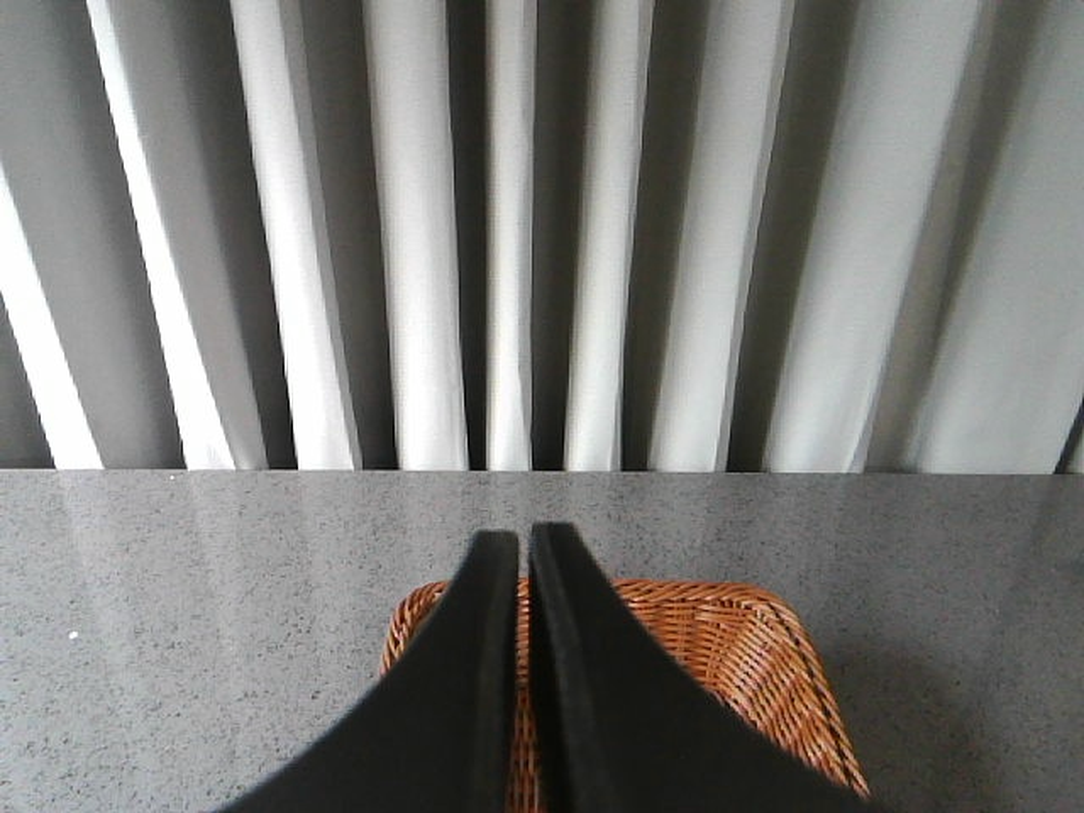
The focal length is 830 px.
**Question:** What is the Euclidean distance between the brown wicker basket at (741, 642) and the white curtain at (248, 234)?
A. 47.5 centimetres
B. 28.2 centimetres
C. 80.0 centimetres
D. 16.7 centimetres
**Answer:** A

